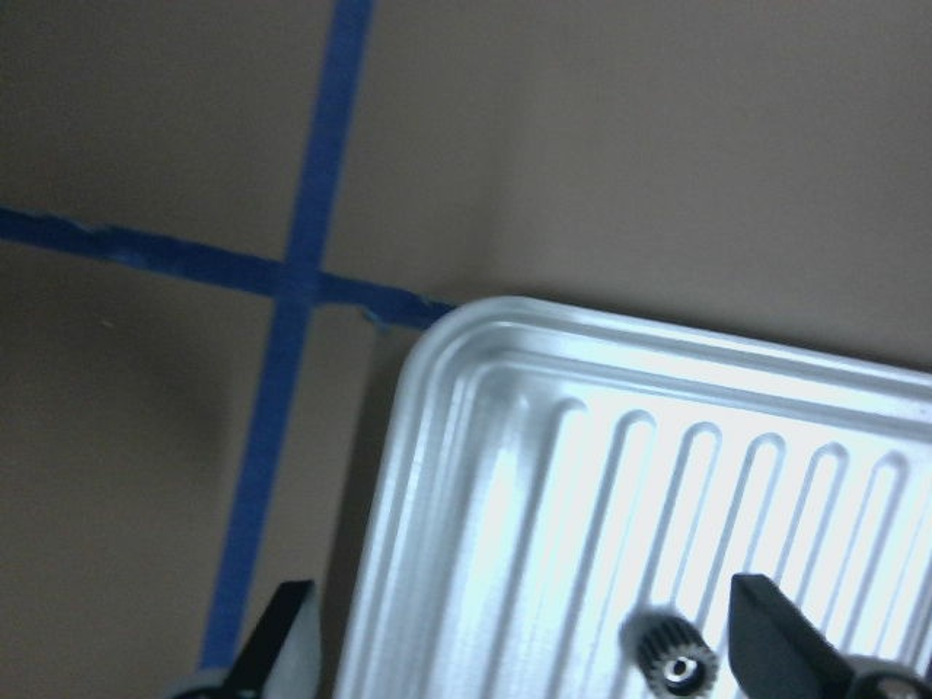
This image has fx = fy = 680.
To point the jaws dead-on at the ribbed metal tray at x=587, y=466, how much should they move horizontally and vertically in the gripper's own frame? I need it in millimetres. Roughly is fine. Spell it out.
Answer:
right by twenty-two millimetres / up by twenty millimetres
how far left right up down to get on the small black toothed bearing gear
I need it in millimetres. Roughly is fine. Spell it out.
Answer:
right by fifty-two millimetres / down by forty-three millimetres
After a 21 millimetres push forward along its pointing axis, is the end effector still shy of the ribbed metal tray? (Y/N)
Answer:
Y
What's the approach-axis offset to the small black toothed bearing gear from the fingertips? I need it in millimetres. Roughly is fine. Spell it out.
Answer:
forty-one millimetres
